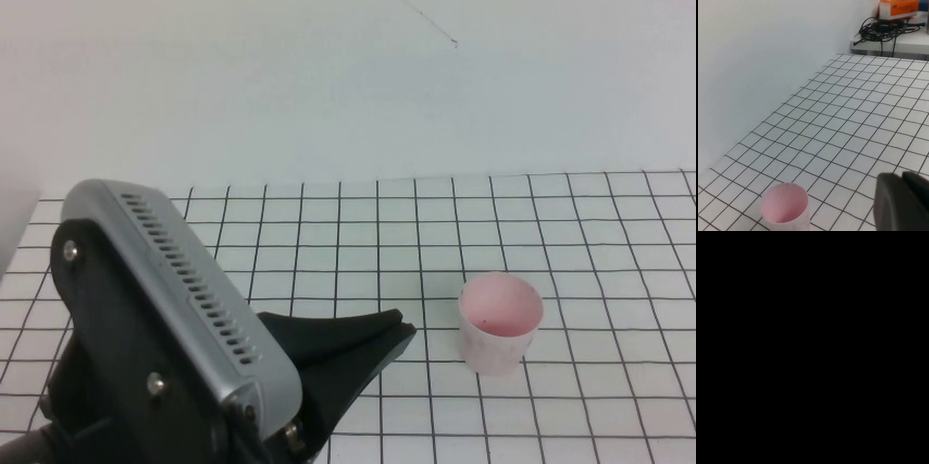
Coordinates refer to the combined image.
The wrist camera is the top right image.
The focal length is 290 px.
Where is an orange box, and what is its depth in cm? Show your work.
Position in the image: (898, 7)
Edges: (879, 10), (917, 10)
Size in pixels = 917 - 879 = 38 px
True size ≈ 13.8 cm
Depth = focal length · true size / size in pixels = 290 · 13.8 / 38 = 105.3 cm
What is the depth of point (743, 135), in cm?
72.2
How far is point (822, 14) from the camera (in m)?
0.91
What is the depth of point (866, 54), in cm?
109.3
